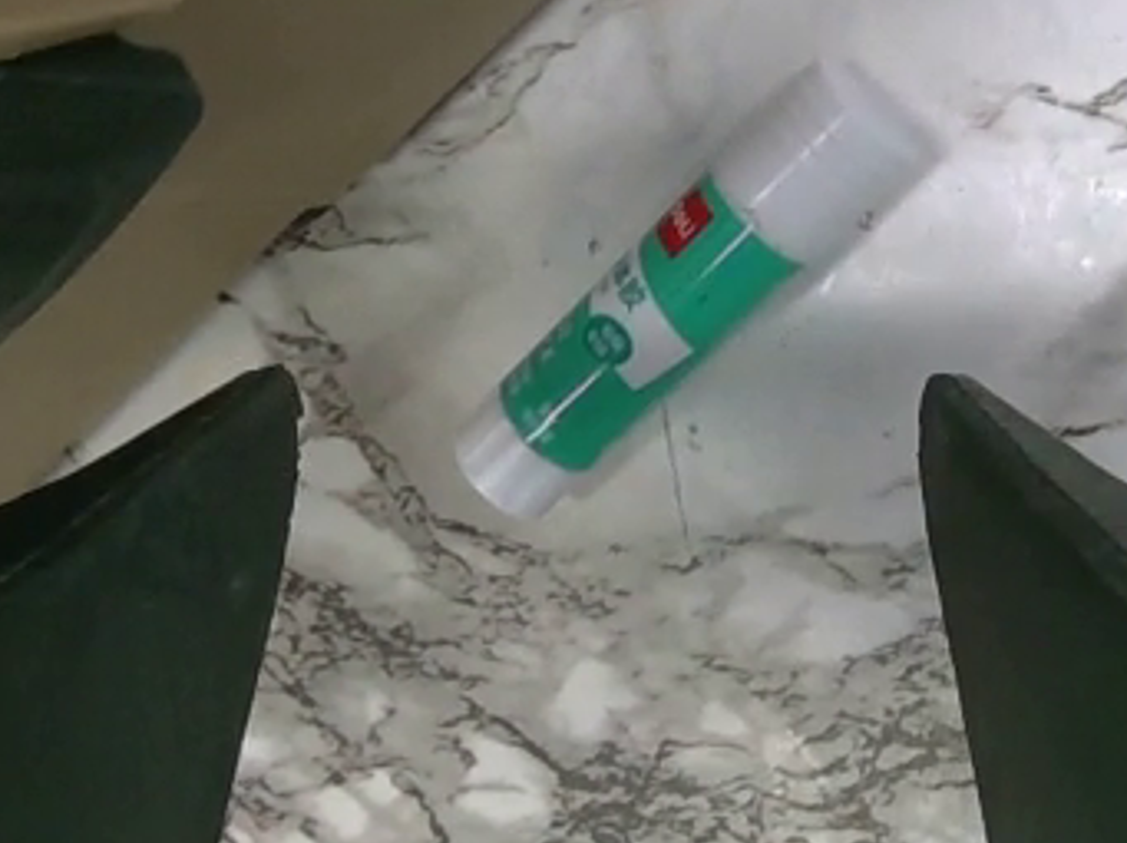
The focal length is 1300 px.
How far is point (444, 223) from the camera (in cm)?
21.8
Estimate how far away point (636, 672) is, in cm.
20.7
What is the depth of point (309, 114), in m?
0.187
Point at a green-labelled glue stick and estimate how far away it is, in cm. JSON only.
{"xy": [827, 157], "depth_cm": 17.7}
